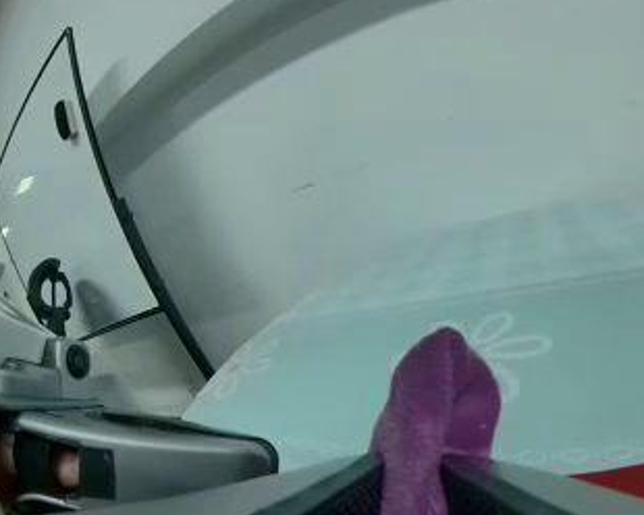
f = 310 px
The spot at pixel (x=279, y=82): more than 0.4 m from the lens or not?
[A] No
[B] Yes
[B]
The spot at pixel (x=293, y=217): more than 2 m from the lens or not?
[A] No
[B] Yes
[A]
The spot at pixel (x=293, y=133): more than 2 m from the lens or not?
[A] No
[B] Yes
[A]
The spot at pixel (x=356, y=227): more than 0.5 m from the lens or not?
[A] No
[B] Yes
[B]
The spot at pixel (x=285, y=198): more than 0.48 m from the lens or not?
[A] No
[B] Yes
[B]
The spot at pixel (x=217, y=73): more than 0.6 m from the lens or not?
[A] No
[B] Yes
[B]
